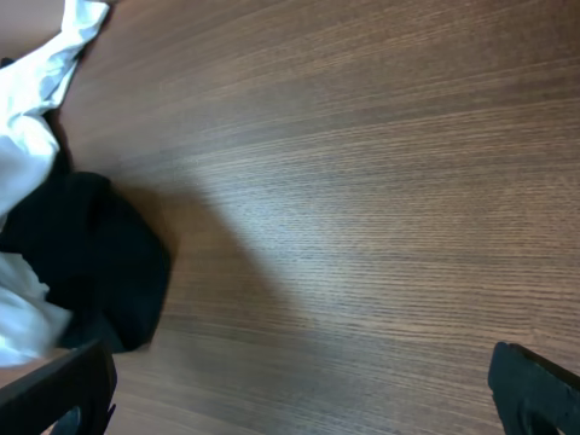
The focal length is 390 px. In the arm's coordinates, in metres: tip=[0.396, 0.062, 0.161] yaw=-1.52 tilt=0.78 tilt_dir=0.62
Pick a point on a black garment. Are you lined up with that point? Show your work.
Black garment: at (90, 247)
Where the gripper would land if lowered straight down: (441, 322)
Gap right in the picture ≈ -0.328 m
Gap up in the picture ≈ 0.062 m
Picture right, in the arm's axes = (cos(yaw), sin(yaw)) = (cos(-1.52), sin(-1.52)) = (0.051, -0.999)
Picture up, in the arm's axes = (-sin(yaw), cos(yaw)) = (0.999, 0.051)
Move = gap right × picture right + gap up × picture up = -0.328 × (0.051, -0.999) + 0.062 × (0.999, 0.051) = (0.045, 0.331) m
Goal = tip + move = (0.396, 0.062) + (0.045, 0.331) = (0.441, 0.393) m
Length of the move = √(0.045² + 0.331²) = 0.334 m
Lined up (within 0.02 m)? 0.334 ≥ 0.02, so no
